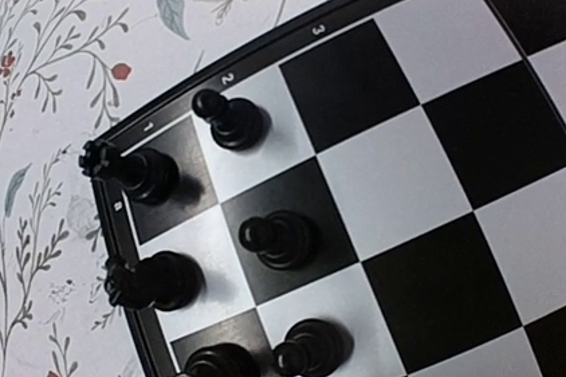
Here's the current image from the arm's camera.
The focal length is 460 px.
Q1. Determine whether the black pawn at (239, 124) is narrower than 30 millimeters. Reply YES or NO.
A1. YES

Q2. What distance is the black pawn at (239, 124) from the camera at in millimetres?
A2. 123 millimeters

